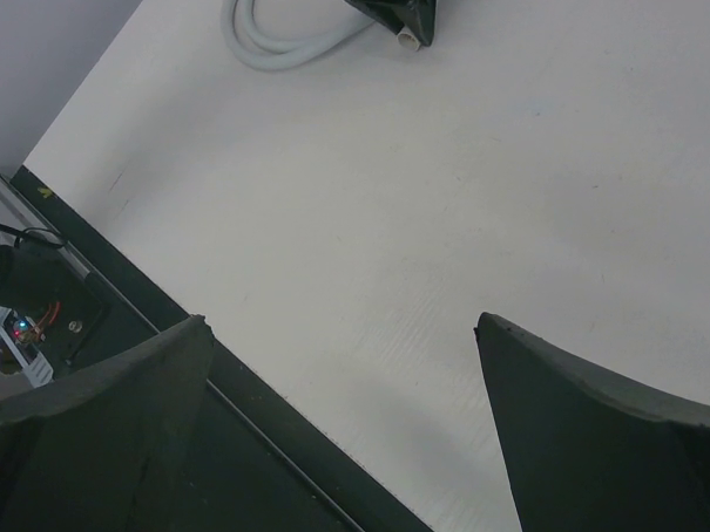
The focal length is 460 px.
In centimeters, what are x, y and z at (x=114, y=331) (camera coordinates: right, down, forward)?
(-24.2, 6.5, 45.3)

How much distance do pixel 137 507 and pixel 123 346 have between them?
0.39 meters

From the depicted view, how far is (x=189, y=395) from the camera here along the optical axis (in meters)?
0.13

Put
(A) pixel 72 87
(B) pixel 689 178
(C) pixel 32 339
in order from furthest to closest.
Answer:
(A) pixel 72 87 > (C) pixel 32 339 > (B) pixel 689 178

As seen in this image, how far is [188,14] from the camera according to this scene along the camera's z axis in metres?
0.60

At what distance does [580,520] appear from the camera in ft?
0.28

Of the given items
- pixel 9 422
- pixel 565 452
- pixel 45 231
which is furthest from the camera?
pixel 45 231

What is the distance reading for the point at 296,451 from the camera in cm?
34.5

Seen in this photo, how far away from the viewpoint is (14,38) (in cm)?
63.4

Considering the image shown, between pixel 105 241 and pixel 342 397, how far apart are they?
0.35 metres

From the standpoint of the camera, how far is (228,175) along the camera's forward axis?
469mm

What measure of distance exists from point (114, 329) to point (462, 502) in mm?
362

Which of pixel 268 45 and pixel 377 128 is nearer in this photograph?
pixel 377 128

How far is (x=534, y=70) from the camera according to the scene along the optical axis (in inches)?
14.73

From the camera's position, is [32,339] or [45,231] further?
[45,231]

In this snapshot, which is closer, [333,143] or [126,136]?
[333,143]

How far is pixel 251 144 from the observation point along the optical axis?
471mm

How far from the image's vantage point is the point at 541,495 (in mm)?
101

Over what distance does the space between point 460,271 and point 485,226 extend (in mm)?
39

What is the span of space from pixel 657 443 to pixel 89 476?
91 mm

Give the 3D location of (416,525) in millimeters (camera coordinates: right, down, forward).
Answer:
(40, 172, 300)

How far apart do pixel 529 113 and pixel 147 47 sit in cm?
52.4

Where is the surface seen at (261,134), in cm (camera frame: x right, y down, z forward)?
(-9.7, -13.6, 47.1)
